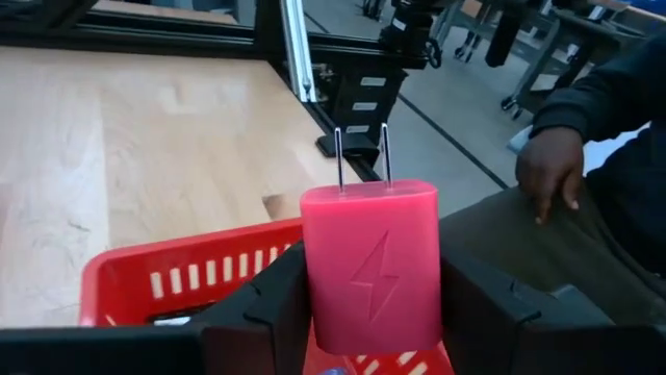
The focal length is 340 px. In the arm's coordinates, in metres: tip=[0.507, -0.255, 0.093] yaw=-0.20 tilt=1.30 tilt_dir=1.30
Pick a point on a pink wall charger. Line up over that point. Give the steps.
Pink wall charger: pixel (372, 265)
Going straight down, the gripper lands at: (366, 249)
Error right in the image ≈ -0.004 m
Error up in the image ≈ -0.018 m
Image right, in the arm's axes = (cos(yaw), sin(yaw)) = (cos(-0.20), sin(-0.20)) = (0.980, -0.199)
Image up, in the arm's axes = (-sin(yaw), cos(yaw)) = (0.199, 0.980)
Move = error right · image right + error up · image up = -0.004 · (0.980, -0.199) + (-0.018) · (0.199, 0.980) = (-0.008, -0.017) m
New position = tip + move = (0.507, -0.255) + (-0.008, -0.017) = (0.499, -0.272) m
Length of the move = √((-0.008)² + (-0.017)²) = 0.019 m
Lined up to begin with (within 0.02 m)? 0.019 < 0.02, so yes
